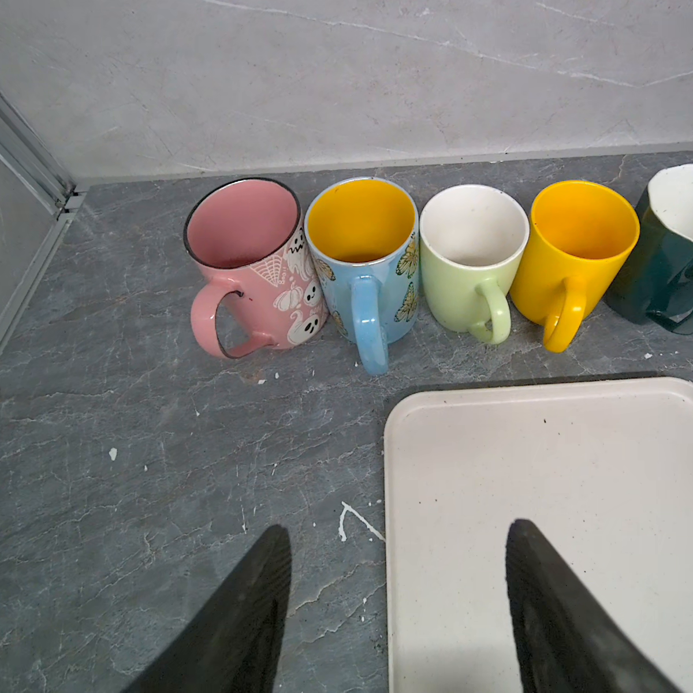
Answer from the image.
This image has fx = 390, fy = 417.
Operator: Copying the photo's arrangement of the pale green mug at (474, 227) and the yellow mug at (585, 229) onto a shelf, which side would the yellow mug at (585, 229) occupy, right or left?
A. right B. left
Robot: A. right
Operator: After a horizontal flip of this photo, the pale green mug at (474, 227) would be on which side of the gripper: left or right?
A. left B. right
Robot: A. left
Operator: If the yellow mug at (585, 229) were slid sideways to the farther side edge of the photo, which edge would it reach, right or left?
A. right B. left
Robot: B. left
